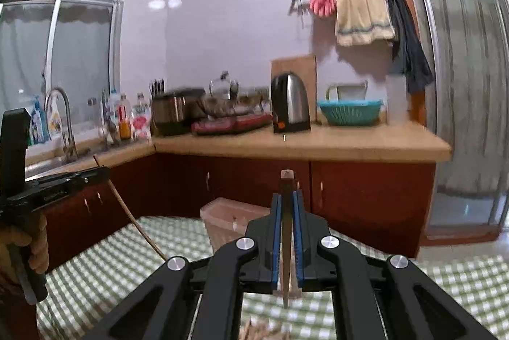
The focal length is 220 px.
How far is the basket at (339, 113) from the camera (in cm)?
91.9
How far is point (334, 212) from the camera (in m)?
0.654
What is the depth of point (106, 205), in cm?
64.3
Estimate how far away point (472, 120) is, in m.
1.056
